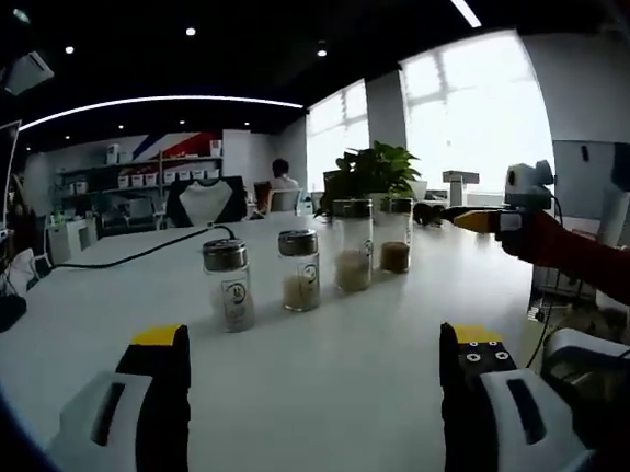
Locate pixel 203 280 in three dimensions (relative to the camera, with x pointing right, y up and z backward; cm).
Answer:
(-18.1, -7.4, -33.8)

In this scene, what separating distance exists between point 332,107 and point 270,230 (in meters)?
3.534

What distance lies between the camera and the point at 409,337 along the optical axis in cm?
18.6

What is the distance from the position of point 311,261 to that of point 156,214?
4.377 metres

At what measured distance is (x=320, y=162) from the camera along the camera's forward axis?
4.048 m

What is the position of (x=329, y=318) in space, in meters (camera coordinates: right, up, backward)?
(0.015, -0.088, -0.237)

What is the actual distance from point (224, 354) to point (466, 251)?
52.2cm

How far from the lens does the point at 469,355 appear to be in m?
0.068

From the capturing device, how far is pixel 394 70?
2307 millimetres

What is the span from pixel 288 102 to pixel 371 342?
170.14 inches

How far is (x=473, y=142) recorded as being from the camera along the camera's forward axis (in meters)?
1.783

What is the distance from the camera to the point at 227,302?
20.0 centimetres

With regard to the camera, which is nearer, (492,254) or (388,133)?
(492,254)

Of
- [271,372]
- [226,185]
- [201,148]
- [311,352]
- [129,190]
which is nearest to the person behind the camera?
[271,372]

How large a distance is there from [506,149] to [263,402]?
2471mm

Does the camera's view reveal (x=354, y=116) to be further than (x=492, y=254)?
Yes

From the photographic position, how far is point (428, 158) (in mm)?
2283

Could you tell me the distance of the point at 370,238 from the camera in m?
0.298

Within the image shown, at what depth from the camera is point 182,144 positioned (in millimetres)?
4238

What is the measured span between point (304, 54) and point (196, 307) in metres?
3.443

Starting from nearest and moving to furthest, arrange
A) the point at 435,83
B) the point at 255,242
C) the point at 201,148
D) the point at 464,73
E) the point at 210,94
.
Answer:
the point at 255,242 → the point at 464,73 → the point at 435,83 → the point at 210,94 → the point at 201,148

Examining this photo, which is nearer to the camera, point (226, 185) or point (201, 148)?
point (226, 185)

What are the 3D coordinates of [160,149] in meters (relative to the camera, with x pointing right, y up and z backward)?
(-3.414, 1.867, -3.981)
